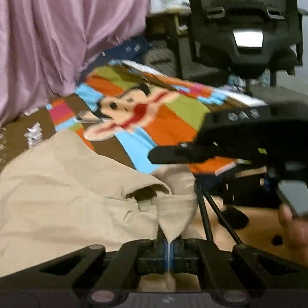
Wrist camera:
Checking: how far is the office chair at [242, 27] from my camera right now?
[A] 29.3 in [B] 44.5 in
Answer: [A] 29.3 in
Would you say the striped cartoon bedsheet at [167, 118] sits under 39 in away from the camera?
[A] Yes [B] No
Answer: [A] Yes
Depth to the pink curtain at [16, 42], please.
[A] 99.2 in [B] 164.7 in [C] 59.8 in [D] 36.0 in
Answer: [D] 36.0 in
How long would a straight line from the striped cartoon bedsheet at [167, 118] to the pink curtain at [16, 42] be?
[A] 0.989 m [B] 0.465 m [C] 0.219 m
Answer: [A] 0.989 m
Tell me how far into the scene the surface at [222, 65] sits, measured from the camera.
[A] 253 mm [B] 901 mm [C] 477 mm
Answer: [B] 901 mm
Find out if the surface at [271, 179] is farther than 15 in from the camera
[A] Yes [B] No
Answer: [B] No
